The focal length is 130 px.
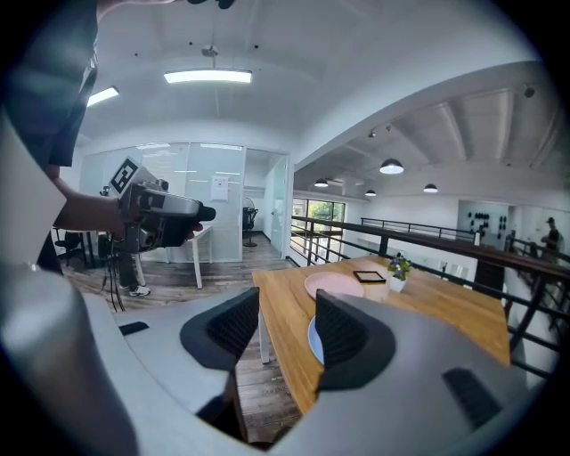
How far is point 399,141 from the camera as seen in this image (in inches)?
111.28

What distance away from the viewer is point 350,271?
2.401 feet

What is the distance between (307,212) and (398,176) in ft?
14.542

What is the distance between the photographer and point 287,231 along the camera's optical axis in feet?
9.800

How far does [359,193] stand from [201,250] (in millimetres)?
6493

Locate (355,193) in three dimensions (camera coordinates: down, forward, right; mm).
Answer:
(-1512, 5768, 3180)

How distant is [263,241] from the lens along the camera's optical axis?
14.212ft

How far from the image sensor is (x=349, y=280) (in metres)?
0.577

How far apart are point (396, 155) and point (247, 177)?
16.740 ft

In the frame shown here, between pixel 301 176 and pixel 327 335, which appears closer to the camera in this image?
pixel 327 335

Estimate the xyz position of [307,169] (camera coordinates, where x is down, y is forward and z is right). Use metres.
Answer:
(-2.417, 5.465, 0.879)

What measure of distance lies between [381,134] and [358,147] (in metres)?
0.981

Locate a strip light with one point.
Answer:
(207,77)

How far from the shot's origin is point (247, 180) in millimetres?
3898

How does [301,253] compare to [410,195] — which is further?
[410,195]

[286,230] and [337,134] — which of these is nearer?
[337,134]

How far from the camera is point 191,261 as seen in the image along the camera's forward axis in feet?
7.657

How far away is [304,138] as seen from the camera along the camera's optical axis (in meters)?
2.409
